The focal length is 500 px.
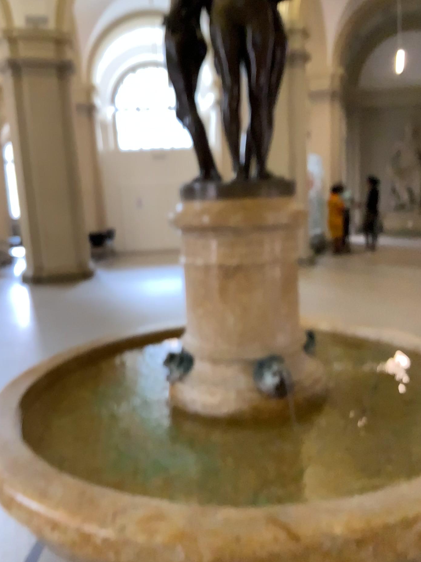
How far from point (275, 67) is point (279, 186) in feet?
1.57

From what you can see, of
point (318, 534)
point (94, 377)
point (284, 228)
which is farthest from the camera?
point (94, 377)

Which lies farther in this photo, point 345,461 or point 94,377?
point 94,377

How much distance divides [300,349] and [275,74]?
1061 millimetres

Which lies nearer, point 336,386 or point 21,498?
point 21,498

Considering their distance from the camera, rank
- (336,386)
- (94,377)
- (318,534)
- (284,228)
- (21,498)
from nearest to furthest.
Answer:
(318,534) → (21,498) → (284,228) → (336,386) → (94,377)

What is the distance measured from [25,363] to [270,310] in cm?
151

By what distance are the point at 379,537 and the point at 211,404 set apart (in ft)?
2.50

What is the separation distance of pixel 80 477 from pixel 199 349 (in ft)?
2.04

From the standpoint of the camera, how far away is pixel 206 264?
176 cm

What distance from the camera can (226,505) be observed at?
1356 mm

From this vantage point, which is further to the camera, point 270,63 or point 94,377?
point 94,377

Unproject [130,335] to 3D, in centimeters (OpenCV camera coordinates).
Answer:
(-44, 30, 274)

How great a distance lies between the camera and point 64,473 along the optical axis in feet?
4.42

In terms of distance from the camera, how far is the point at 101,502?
1.19 metres

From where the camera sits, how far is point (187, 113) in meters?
1.86

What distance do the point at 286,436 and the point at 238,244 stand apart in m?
0.69

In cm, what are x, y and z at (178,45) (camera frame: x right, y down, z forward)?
(-11, -83, 175)

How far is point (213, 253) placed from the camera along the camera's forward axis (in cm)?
174

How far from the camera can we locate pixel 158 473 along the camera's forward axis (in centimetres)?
160

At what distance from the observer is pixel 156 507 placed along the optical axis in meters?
1.15

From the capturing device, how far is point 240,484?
1484 millimetres

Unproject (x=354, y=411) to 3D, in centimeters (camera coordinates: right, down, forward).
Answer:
(53, 47, 182)
